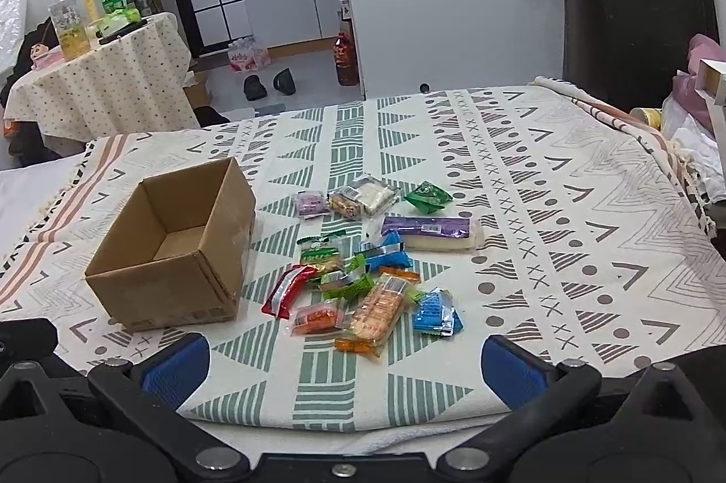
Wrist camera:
Check this for me: is the blue pack located at (x=436, y=312) narrower than 2 centimeters? Yes or no? No.
one word, left or right: which side of the red stick pack located at (x=285, y=291) is the long purple pack located at (x=432, y=230) on in the picture? Right.
Which horizontal direction does the red stick pack located at (x=285, y=291) take toward the green pack located at (x=427, y=196) in this image, right or left? Right.
in the photo, does the blue pack located at (x=436, y=312) have to go down or up to get to the long purple pack located at (x=432, y=230)? Up.
